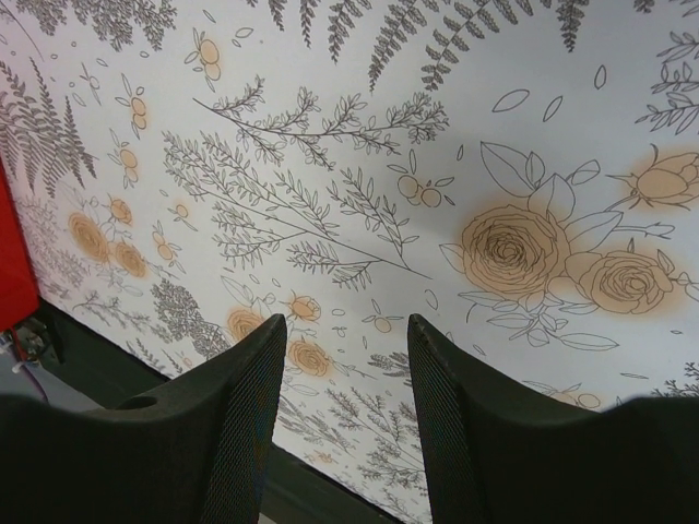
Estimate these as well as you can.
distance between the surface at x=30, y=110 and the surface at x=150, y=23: 13.3 cm.
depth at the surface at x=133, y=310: 33.2 cm.
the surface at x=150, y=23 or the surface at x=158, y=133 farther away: The surface at x=158, y=133.
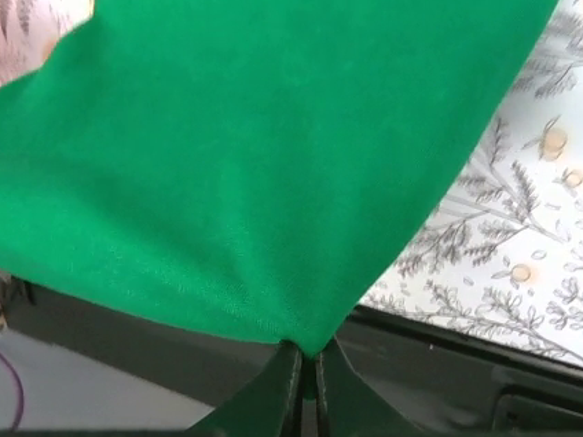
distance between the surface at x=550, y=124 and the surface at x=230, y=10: 15.2 cm.
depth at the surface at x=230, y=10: 24.9 cm.
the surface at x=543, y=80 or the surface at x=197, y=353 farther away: The surface at x=197, y=353.
